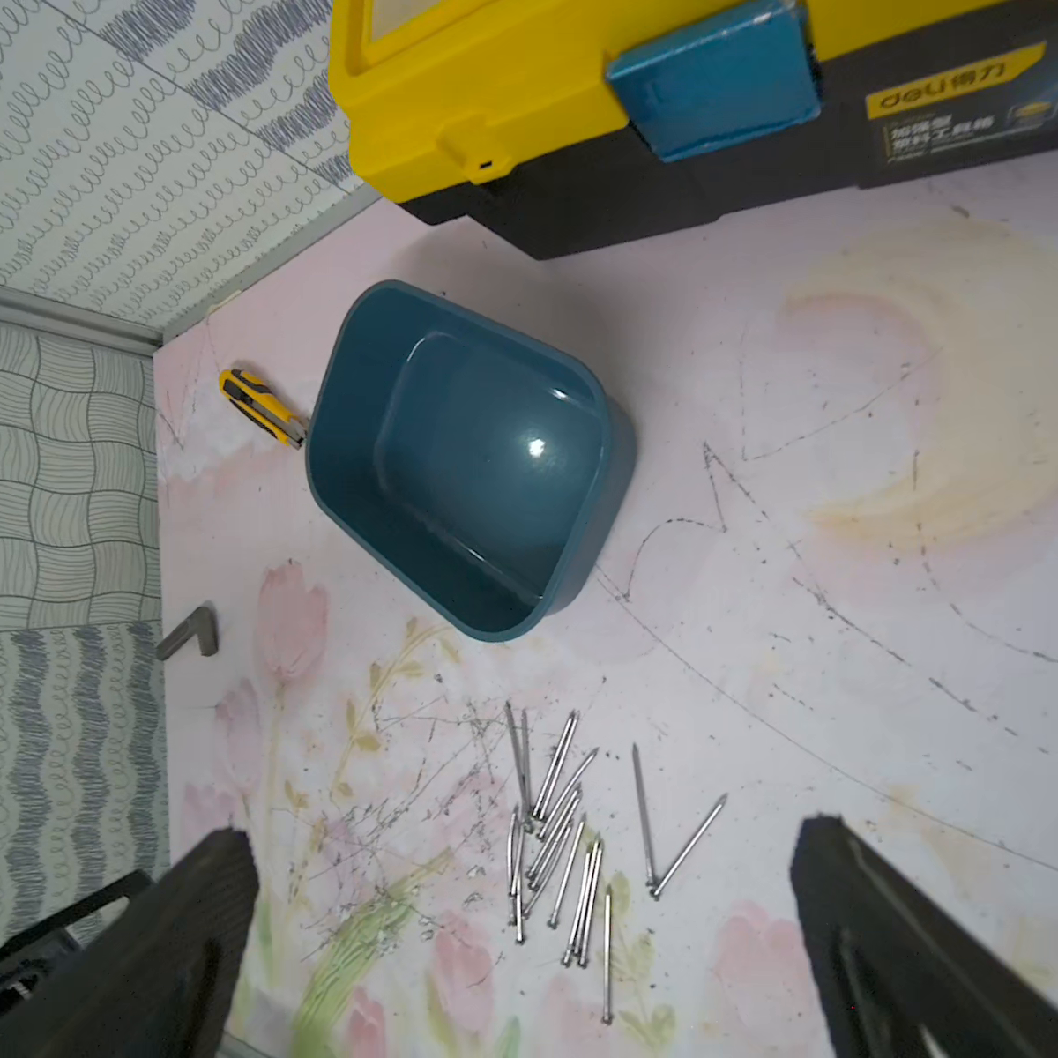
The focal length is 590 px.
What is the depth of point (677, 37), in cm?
20.1
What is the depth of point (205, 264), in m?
0.649
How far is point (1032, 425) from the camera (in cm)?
26.4
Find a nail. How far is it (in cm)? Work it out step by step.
Position in the image: (722, 795)
Edges: (653, 896), (725, 794)
Size in the image = sqrt((725 - 653)^2 + (896 - 794)^2) = 125 px
True size ≈ 7.4 cm
Depth = focal length * true size / size in the image = 590 * 7.4 / 125 = 34.9 cm
